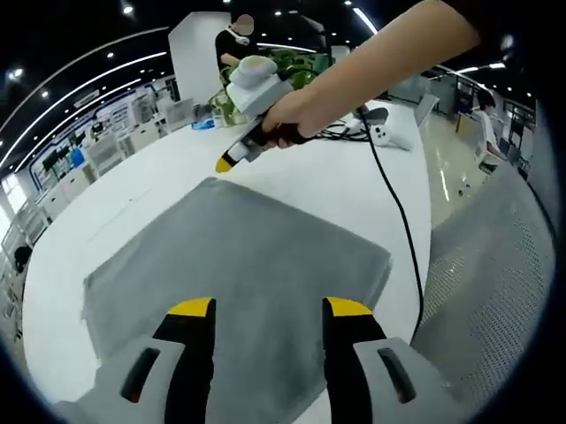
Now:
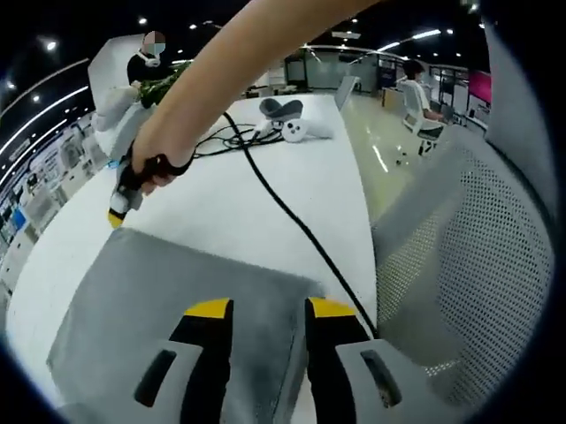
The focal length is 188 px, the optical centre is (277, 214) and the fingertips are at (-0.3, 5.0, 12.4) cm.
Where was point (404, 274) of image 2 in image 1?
[449, 278]
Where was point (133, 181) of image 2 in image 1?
[260, 137]
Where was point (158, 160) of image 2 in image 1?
[291, 127]
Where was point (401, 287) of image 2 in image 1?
[445, 289]
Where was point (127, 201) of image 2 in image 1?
[248, 152]
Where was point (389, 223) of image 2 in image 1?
[444, 231]
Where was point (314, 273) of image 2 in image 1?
[389, 247]
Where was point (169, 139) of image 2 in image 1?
[309, 112]
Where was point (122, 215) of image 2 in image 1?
[234, 162]
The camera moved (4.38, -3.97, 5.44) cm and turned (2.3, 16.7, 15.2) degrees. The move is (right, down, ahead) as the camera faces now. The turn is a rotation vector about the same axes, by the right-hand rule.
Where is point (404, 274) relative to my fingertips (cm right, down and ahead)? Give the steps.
Same point in image 1: (449, 278)
Lens distortion: too large to triangulate
Estimated depth ≈ 15.7 cm
Right of the camera ≈ 13.4 cm
Down from the camera ≈ 6.3 cm
From the fingertips = (right, down, depth) − fingertips = (13.4, 6.3, 15.7) − (-0.3, 5.0, 12.4) = (13.7, 1.3, 3.3) cm
Between the fingers? no
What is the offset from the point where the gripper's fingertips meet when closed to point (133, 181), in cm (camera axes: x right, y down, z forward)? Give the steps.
Same point in image 1: (260, 137)
Lens distortion: too large to triangulate
Estimated depth ≈ 16.9 cm
Right of the camera ≈ -16.8 cm
Down from the camera ≈ -3.9 cm
From the fingertips = (right, down, depth) − fingertips = (-16.8, -3.9, 16.9) − (-0.3, 5.0, 12.4) = (-16.5, -8.9, 4.5) cm
Between the fingers? no
